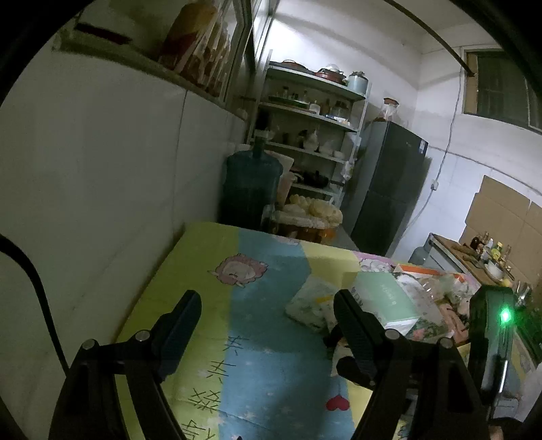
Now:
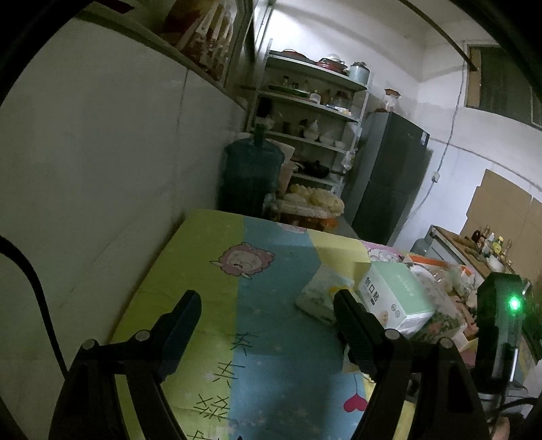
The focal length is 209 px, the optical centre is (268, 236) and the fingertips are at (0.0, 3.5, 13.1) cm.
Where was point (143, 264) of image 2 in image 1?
[145, 274]
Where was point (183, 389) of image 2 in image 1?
[179, 384]
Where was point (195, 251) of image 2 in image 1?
[193, 261]
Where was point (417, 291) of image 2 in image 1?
[401, 300]
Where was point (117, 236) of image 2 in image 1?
[122, 248]
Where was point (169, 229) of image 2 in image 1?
[170, 241]
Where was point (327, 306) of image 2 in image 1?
[315, 313]
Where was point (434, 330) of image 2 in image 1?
[418, 336]
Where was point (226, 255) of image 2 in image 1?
[222, 266]
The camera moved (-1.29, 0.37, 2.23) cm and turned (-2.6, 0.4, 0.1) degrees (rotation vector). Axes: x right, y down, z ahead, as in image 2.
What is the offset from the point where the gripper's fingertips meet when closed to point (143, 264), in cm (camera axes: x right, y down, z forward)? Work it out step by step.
Same point in image 1: (145, 274)
Lens distortion: too large to triangulate
Depth ≈ 23.1 cm
Right of the camera ≈ -16.0 cm
Down from the camera ≈ 3.6 cm
Offset = (right, down, depth) - fingertips = (-16.0, 3.6, 23.1) - (0.0, 3.5, 13.1) = (-16.0, 0.1, 10.0) cm
Would the fingertips close on that exact spot? no
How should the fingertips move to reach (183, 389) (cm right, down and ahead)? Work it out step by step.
Same point in image 1: (179, 384)
Lens distortion: large, but it mostly cancels out here
With the camera's turn undone = (179, 384) rotated by (2.6, -0.4, -0.1) degrees = (180, 371)
Disparity in y = 371 - 389 = -18 px
Pixels from centre = 371 - 236 = 135 px
Depth = (focal length · move down - pixels from centre · move ahead) / disparity = (209 · 0.37 - 135 · 2.23) / (-18) = (77.33 - 301.05) / (-18) = -223.72 / (-18) = 12.4 cm
Right of the camera ≈ -6.9 cm
Down from the camera ≈ 12.4 cm
Offset = (right, down, depth) - fingertips = (-6.9, 12.4, 12.4) - (0.0, 3.5, 13.1) = (-6.9, 8.9, -0.7) cm
Would the fingertips close on that exact spot? no
